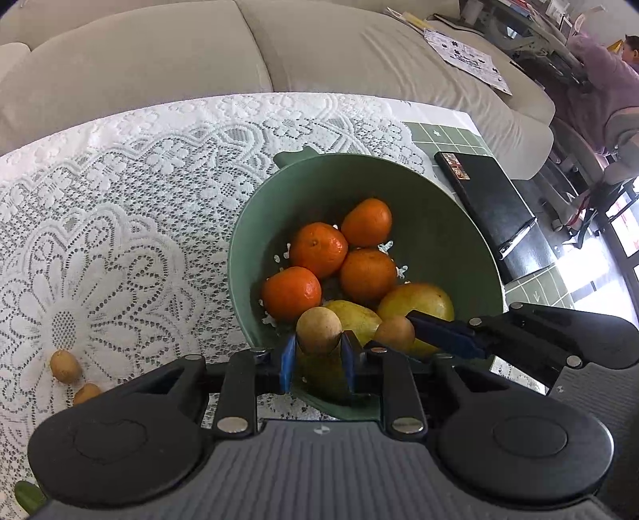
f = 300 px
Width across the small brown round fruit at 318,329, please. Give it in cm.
about 2.4 cm
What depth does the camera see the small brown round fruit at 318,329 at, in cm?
about 14.6 cm
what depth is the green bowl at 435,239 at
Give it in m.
about 0.249 m
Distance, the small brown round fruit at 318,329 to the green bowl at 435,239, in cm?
about 15.6 cm
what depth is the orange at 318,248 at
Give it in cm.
about 22.5 cm
